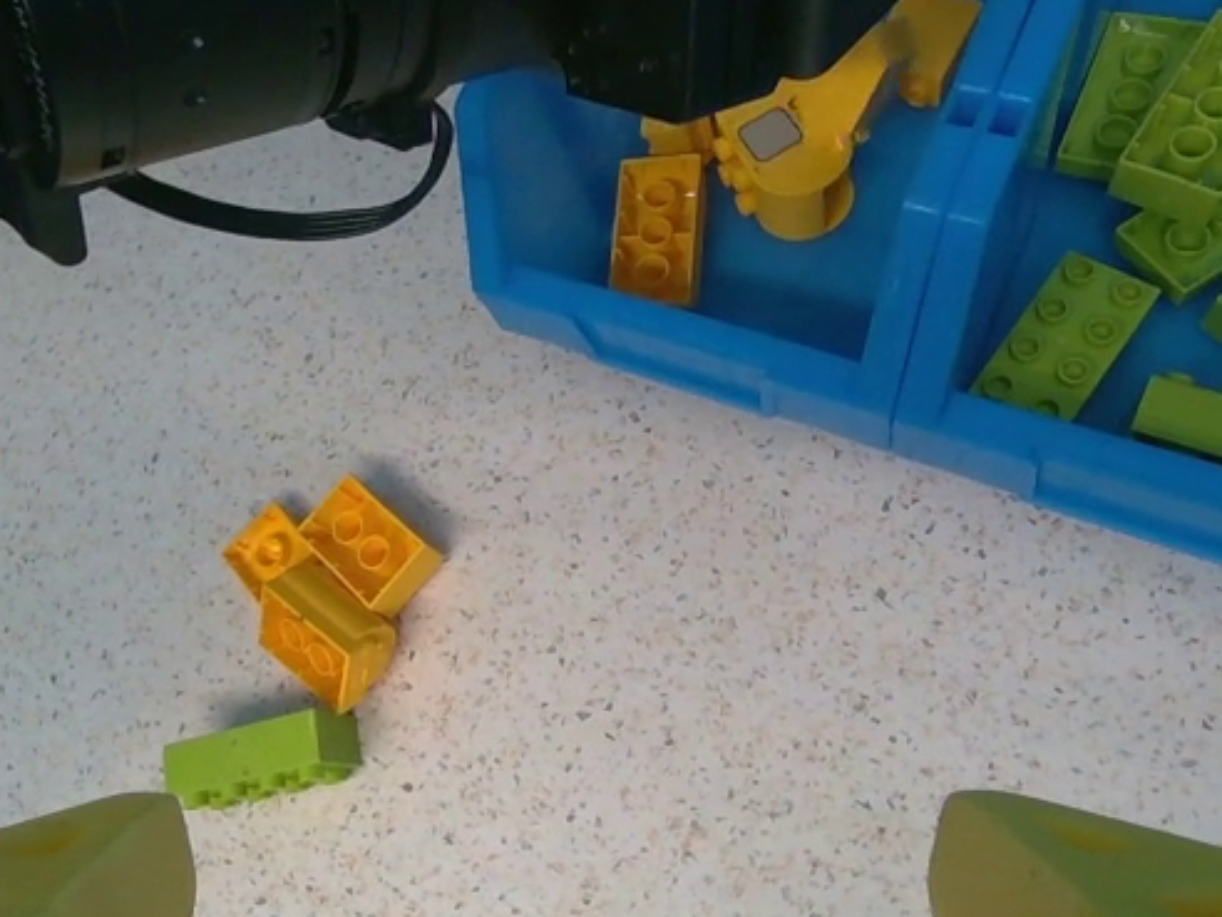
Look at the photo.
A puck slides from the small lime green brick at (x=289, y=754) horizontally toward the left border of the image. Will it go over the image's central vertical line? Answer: No
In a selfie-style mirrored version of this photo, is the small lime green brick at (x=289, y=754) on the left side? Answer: No
